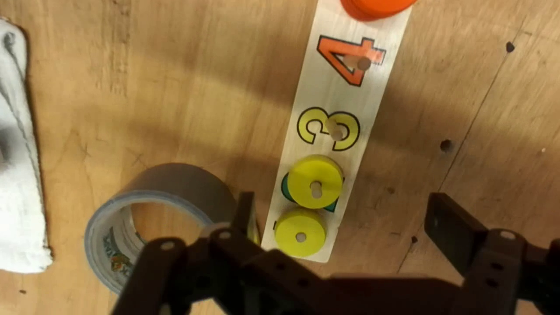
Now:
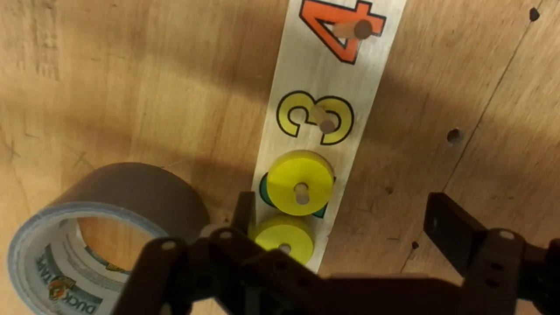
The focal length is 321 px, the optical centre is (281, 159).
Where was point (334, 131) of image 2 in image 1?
[343, 139]
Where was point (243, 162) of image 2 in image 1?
[268, 162]
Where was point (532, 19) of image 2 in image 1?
[508, 51]
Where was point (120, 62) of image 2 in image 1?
[175, 83]
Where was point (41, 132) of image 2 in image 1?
[109, 137]
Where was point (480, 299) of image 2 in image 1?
on the gripper
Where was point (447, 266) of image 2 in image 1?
[445, 261]
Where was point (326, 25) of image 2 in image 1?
[338, 56]
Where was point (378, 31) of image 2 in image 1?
[379, 61]
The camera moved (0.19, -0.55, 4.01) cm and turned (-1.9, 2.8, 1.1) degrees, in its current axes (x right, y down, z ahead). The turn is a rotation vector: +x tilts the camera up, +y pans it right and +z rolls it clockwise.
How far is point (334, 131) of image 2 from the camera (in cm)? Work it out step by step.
Same point in image 1: (343, 139)
Lens distortion: small
With the camera's turn undone = (343, 139) rotated by (1.9, -2.8, -1.1) degrees = (327, 127)
Shift in x = 327 - 334 = -7 px, too small to triangulate
Estimated depth ≈ 18.4 cm
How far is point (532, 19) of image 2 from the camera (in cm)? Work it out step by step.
Same point in image 1: (508, 51)
Lens distortion: small
With the camera's turn undone = (508, 51) rotated by (1.9, -2.8, -1.1) degrees = (486, 39)
Shift in x = 486 - 532 = -46 px
Pixels from centre = 486 - 281 = 205 px
Depth = (focal length · move right - pixels from centre · move ahead) / shift = (321 · 0.19 - 205 · 4.01) / (-46) = (60.99 - 822.05) / (-46) = -761.06 / (-46) = 16.5 cm
